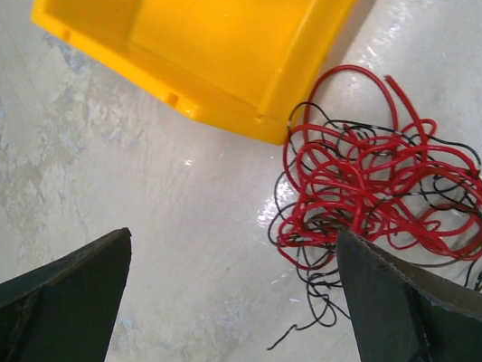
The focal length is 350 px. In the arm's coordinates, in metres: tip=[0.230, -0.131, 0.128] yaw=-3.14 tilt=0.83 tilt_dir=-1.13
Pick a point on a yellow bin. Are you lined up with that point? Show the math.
Yellow bin: at (226, 39)
Where the gripper would land, going straight down: (306, 196)
Offset right in the image ≈ -0.062 m
Offset up in the image ≈ 0.113 m
Image right, in the arm's axes = (cos(yaw), sin(yaw)) = (cos(-3.14), sin(-3.14)) = (-1.000, -0.002)
Image up, in the arm's axes = (-sin(yaw), cos(yaw)) = (0.002, -1.000)
Move = offset right · image right + offset up · image up = -0.062 · (-1.000, -0.002) + 0.113 · (0.002, -1.000) = (0.062, -0.113) m
Target = tip + move = (0.230, -0.131) + (0.062, -0.113) = (0.292, -0.244) m
Distance to move = √(0.062² + (-0.113)²) = 0.129 m
Lined up (within 0.02 m)? 0.129 ≥ 0.02, so no
